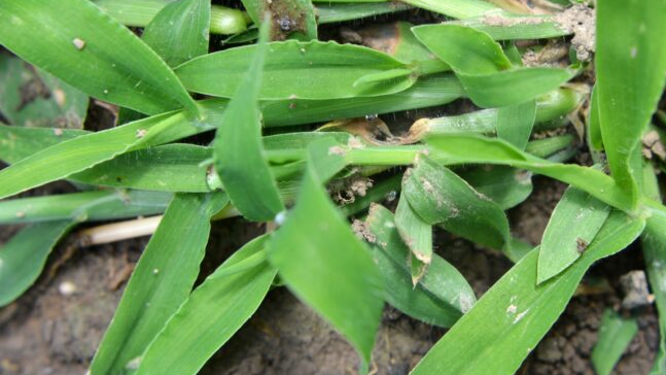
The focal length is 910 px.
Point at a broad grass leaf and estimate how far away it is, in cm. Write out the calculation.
Location: (300, 71)
Opposite edges: (176, 71), (411, 71)
Apparent span = 411 - 176 = 235 px
True span ≈ 4.5 cm
Distance = focal length × true span / apparent span = 910 × 4.5 / 235 = 17.4 cm
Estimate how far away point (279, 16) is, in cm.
18.1
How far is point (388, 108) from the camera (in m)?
0.183
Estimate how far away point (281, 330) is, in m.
0.200
